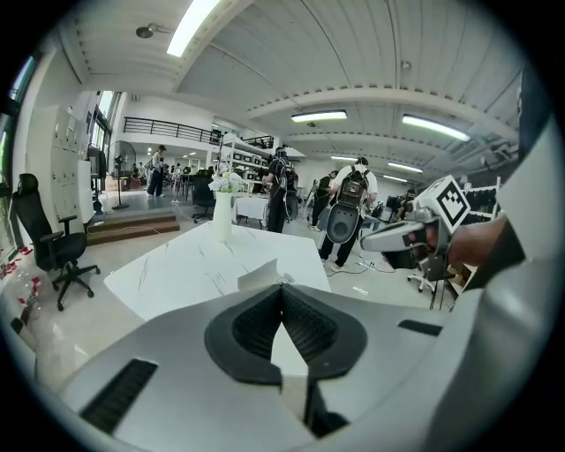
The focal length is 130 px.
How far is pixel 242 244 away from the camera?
62.6 centimetres

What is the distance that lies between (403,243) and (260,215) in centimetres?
240.4

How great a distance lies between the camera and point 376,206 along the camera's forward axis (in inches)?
207.42

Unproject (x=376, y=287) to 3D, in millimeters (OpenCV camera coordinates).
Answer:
(1337, 920, 1507)

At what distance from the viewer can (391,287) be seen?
1508mm

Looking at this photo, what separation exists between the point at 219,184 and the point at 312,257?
0.53 metres

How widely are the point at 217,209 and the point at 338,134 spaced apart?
4554mm

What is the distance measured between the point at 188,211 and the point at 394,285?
444.6 centimetres

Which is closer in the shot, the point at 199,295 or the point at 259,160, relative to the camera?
the point at 199,295

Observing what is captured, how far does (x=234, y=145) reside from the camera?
8.694ft

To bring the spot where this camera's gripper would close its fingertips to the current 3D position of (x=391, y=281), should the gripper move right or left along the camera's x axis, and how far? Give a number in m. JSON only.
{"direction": "right", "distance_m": 1.754}

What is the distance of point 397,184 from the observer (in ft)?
14.62

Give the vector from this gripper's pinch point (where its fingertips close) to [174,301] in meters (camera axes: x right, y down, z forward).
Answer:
(-0.283, 0.154, 0.148)

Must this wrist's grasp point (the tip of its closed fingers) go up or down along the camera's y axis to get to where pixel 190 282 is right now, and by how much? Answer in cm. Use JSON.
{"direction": "down", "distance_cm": 13.0}

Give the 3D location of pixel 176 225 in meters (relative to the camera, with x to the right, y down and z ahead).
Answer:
(-1.933, 0.075, 2.094)

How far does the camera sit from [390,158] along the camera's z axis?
4098mm

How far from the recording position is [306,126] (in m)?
3.57

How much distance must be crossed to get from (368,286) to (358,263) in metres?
0.60

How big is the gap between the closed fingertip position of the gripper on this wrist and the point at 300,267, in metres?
0.44

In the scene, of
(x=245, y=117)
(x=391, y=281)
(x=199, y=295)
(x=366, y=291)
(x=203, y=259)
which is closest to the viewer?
(x=199, y=295)

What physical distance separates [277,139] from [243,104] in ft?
6.24

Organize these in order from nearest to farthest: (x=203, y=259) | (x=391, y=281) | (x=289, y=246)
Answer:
(x=203, y=259) → (x=289, y=246) → (x=391, y=281)

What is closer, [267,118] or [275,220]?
[275,220]

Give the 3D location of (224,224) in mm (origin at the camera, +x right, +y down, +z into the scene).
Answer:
(-264, 15, 601)

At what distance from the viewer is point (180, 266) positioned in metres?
0.39

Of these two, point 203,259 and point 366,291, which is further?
point 366,291

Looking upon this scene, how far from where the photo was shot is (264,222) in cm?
249.8
